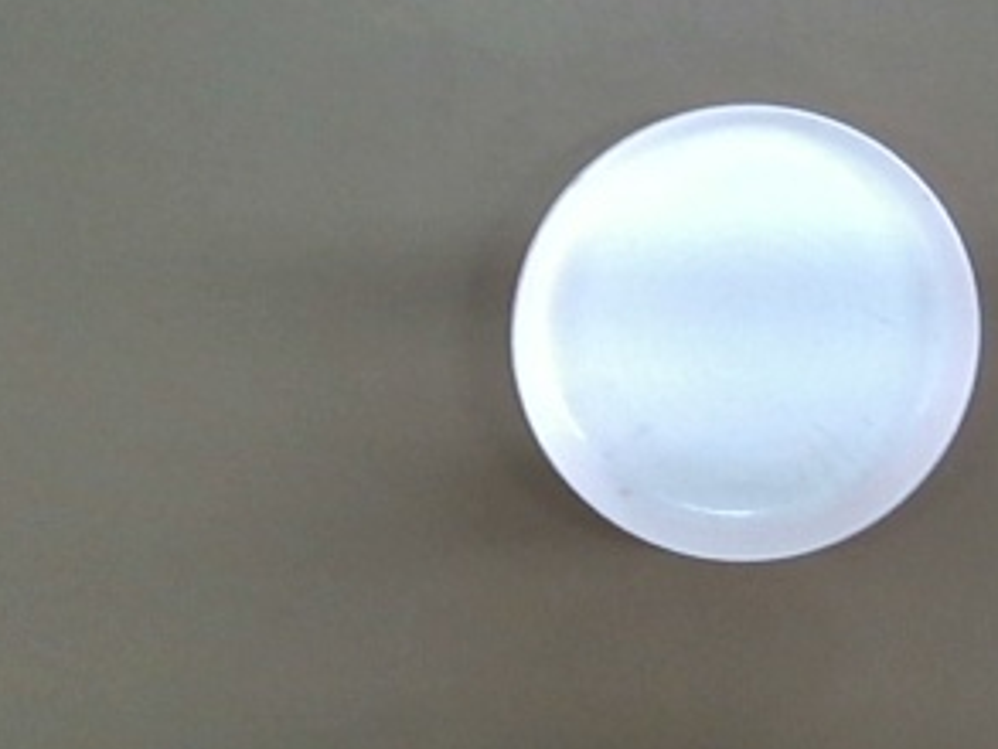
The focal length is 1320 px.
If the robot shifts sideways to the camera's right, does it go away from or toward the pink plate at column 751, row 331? toward
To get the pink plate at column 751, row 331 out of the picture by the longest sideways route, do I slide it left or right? left
